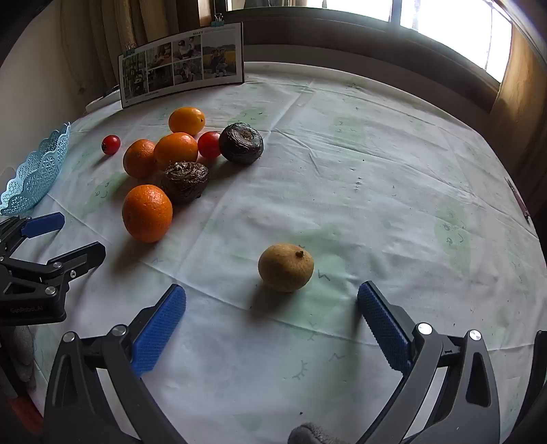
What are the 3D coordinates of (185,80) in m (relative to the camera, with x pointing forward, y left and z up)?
(0.327, 0.176, 0.294)

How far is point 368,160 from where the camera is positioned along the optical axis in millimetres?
183

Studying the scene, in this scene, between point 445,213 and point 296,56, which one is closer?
point 445,213

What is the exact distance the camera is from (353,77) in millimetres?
336

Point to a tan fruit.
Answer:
(285,267)

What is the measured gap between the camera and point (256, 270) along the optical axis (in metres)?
0.121

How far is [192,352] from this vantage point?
0.300 ft

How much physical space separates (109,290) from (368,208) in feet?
0.651

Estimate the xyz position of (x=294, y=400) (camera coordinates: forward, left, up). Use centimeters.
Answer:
(7.7, -1.1, -8.7)

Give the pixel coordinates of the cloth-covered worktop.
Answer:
(342,164)

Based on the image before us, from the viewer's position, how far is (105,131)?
27.1 centimetres

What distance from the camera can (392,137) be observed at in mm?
217

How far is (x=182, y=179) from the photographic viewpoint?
0.139 m

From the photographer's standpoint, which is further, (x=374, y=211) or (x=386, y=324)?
(x=374, y=211)

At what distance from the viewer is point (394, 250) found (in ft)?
0.410

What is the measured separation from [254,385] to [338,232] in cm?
10.6

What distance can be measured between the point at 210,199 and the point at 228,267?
0.198 ft

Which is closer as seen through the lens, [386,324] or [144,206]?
[386,324]

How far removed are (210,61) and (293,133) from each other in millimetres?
284
